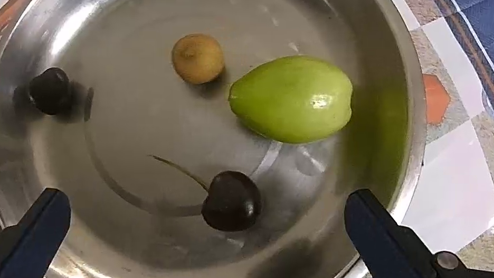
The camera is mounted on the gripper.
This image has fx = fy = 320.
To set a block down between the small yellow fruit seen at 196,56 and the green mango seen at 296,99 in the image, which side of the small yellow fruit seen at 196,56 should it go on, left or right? Right
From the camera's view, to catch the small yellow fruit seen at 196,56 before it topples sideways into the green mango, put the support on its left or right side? Right
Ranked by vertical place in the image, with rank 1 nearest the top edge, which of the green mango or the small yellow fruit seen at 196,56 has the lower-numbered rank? The small yellow fruit
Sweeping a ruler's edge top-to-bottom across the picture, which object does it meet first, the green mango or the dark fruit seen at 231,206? The green mango
